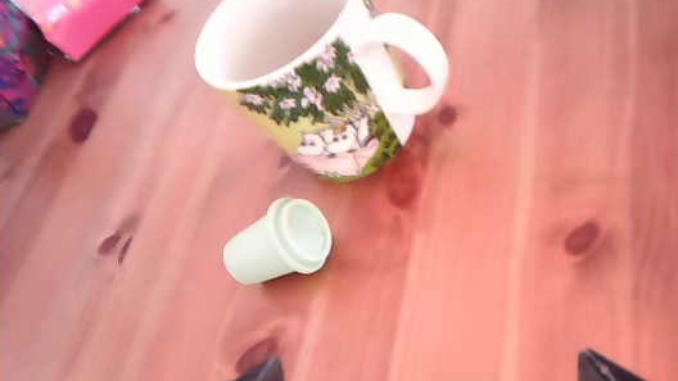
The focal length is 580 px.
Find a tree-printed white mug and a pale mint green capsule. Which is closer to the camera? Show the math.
Tree-printed white mug: at (311, 60), depth ~ 23.0 cm
Pale mint green capsule: at (276, 241), depth ~ 25.6 cm
Depths: 23.0 < 25.6
Answer: tree-printed white mug
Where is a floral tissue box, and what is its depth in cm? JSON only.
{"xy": [9, 60], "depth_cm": 47.2}
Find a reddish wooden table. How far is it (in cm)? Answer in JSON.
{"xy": [658, 123], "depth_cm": 24.2}
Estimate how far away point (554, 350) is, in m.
0.213
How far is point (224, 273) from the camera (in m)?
0.301
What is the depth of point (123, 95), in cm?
43.5
